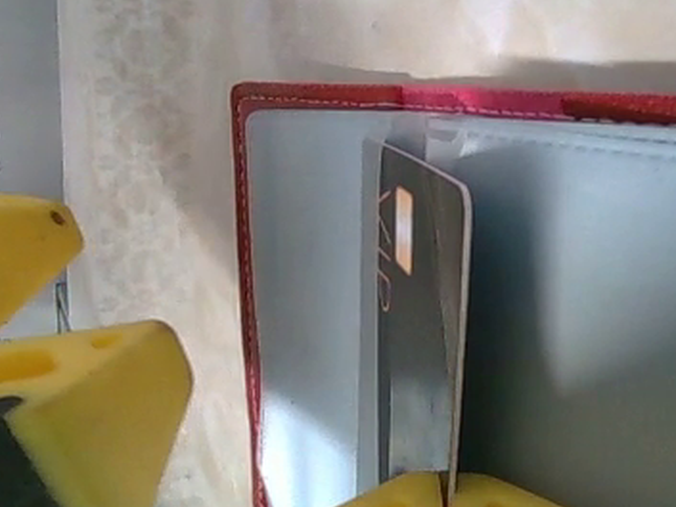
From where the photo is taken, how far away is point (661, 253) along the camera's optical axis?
0.068 meters

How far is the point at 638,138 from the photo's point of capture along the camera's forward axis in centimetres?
7.0

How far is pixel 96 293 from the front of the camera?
1.451 ft

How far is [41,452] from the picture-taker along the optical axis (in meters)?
0.112

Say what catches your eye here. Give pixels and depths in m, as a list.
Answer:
- card (416,318): 0.105 m

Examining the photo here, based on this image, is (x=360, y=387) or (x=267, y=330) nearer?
(x=360, y=387)

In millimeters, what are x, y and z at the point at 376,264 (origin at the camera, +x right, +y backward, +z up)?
(6, -121, -2)

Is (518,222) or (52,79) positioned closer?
(518,222)

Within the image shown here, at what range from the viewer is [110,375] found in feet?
0.411

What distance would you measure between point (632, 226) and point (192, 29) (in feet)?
0.604

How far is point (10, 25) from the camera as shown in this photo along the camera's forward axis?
541mm

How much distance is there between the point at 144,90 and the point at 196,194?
74 mm

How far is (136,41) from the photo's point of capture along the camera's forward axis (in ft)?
0.971

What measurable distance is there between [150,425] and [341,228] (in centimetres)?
4.6

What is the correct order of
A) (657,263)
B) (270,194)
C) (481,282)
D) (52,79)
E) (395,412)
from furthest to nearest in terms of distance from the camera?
(52,79) > (270,194) > (395,412) > (481,282) > (657,263)

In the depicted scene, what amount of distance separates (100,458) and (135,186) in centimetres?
21.5

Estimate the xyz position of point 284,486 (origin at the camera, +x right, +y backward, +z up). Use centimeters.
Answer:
(-1.2, -17.4, -5.2)

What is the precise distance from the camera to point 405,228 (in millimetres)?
108
